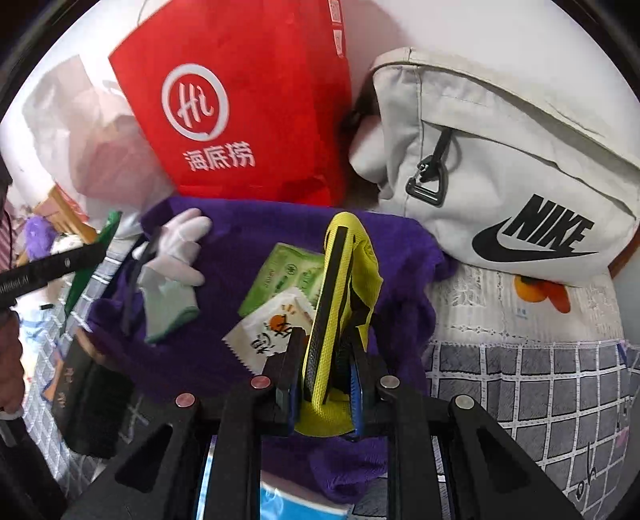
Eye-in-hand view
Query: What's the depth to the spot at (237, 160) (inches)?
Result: about 8.4 inches
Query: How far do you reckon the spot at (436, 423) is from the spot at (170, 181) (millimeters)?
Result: about 397 millimeters
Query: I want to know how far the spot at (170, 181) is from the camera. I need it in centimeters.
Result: about 29.4 centimeters
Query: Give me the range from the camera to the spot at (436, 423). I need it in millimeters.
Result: about 63 millimeters
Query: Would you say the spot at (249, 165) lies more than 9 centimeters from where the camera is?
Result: yep
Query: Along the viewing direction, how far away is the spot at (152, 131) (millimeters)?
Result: about 199 millimeters
